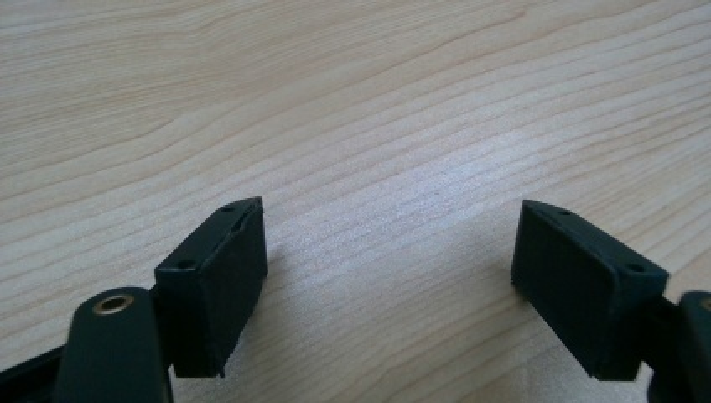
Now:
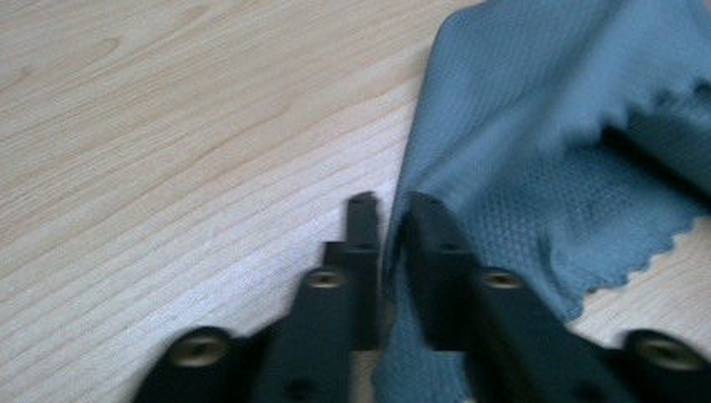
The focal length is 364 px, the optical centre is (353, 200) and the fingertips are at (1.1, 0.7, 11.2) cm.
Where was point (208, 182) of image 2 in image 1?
[455, 65]
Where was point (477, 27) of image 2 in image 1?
out of view
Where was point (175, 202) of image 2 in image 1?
[425, 77]
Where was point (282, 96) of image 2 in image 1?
[516, 3]
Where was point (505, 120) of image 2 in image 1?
out of view
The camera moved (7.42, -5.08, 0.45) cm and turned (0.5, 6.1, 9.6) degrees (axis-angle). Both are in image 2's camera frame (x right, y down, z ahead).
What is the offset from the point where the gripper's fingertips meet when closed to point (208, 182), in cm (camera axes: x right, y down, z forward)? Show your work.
Same point in image 1: (455, 65)
Lens distortion: small
Corrected for the turn = (455, 65) rotated by (-0.5, -6.1, -9.6) degrees = (391, 60)
Parallax in x = 391 - 208 = 183 px
Pixels from centre = 391 - 353 = 38 px
Depth = (focal length × move right - pixels from centre × move ahead) / parallax = (364 × 7.42 - 38 × 0.45) / 183 = (2700.88 - 17.1) / 183 = 2683.78 / 183 = 14.7 cm
Right of the camera = (x - centre x) × depth / focal length = (208 - 353) × 14.7 / 364 = -5.9 cm
Down from the camera = (y - centre y) × depth / focal length = (182 - 200) × 14.7 / 364 = -0.7 cm
From the fingertips = (right, down, depth) - fingertips = (-5.9, -0.7, 14.7) - (1.1, 0.7, 11.2) = (-7.0, -1.4, 3.5) cm
Would closing now pinch that exact spot? no
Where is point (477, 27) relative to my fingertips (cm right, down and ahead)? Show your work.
Same point in image 1: out of view, so can't triangulate
Estimated depth ≈ 16.9 cm
Right of the camera = (x - centre x) × depth / focal length = (477 - 353) × 16.9 / 364 = 5.8 cm
Down from the camera = (y - centre y) × depth / focal length = (27 - 200) × 16.9 / 364 = -8.0 cm
From the fingertips = (right, down, depth) - fingertips = (5.8, -8.0, 16.9) - (1.1, 0.7, 11.2) = (4.7, -8.7, 5.7) cm
Would closing now pinch that exact spot? no
